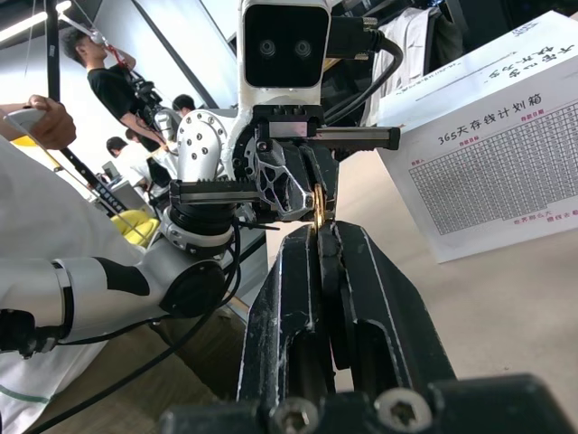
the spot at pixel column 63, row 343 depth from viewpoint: 0.288 m
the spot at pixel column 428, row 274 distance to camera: 0.353 m
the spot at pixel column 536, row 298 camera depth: 0.283 m
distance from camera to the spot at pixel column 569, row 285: 0.280 m
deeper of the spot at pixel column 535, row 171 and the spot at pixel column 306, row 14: The spot at pixel column 535, row 171
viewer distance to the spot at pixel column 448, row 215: 0.320 m
